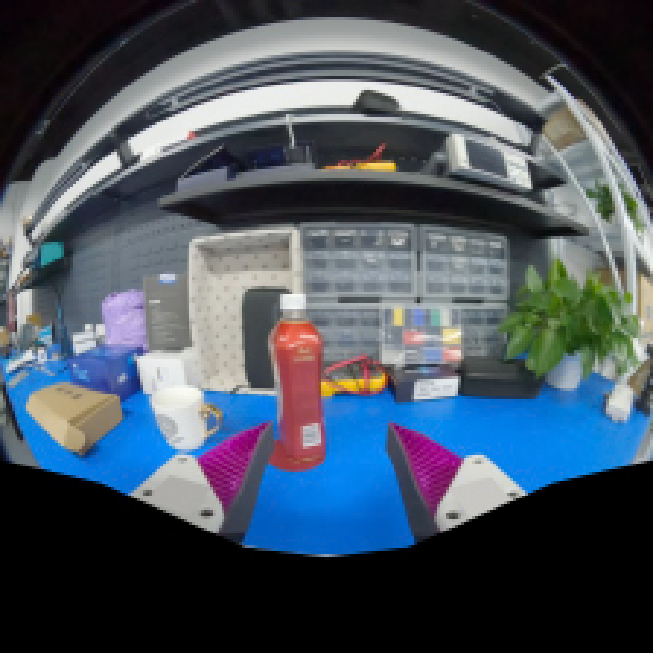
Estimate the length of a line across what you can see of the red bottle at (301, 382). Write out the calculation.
Real span ≈ 5.3 cm
Edge pixels: (276, 383), (320, 382)
Apparent span = √((320 − 276)² + (383 − 382)²) = 44 px
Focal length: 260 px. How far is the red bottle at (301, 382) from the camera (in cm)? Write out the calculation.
Distance from the camera = focal length × real span / apparent span = 260 × 5.3 / 44 = 31.3 cm
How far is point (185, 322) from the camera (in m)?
0.574
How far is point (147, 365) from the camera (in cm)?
47.9
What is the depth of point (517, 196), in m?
0.401
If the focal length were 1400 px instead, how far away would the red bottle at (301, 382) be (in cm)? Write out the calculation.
Distance from the camera = focal length × real span / apparent span = 1400 × 5.3 / 44 = 168.6 cm
